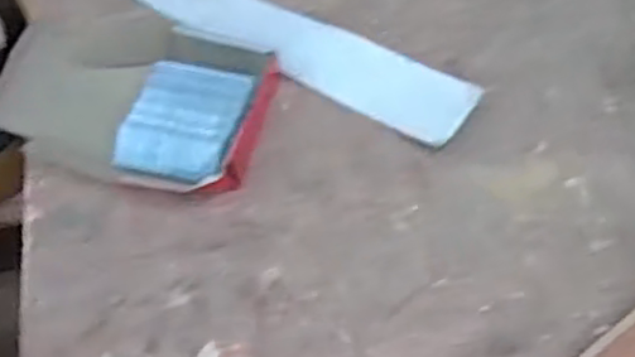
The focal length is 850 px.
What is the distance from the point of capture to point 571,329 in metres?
0.60

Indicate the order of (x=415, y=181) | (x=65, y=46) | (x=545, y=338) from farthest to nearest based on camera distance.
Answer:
(x=65, y=46) > (x=415, y=181) > (x=545, y=338)

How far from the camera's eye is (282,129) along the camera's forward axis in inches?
27.12

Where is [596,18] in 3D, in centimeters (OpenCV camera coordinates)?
(24.3, -14.0, 75.1)

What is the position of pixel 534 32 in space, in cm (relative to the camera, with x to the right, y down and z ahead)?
(18.8, -12.7, 74.5)

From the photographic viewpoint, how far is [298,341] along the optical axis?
609 mm

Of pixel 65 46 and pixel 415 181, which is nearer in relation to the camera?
pixel 415 181

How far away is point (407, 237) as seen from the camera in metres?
0.65

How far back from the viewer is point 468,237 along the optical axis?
643 mm

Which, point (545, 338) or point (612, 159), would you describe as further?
point (612, 159)

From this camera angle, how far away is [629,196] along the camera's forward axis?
65.8 centimetres

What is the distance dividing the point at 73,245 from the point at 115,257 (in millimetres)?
33

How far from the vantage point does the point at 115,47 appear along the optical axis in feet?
2.44

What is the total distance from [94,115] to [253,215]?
163mm

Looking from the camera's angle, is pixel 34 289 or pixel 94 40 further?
pixel 94 40

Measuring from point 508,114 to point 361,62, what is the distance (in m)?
0.12

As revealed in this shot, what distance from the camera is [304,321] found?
0.62 metres

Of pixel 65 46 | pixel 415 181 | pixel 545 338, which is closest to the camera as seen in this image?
pixel 545 338

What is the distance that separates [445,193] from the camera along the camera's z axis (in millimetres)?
662

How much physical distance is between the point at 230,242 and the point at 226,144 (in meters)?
0.08

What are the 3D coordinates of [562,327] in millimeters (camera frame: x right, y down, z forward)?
(171, 104, 604)

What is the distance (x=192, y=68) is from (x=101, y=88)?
0.08m

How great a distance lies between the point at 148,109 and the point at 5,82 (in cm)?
12.5
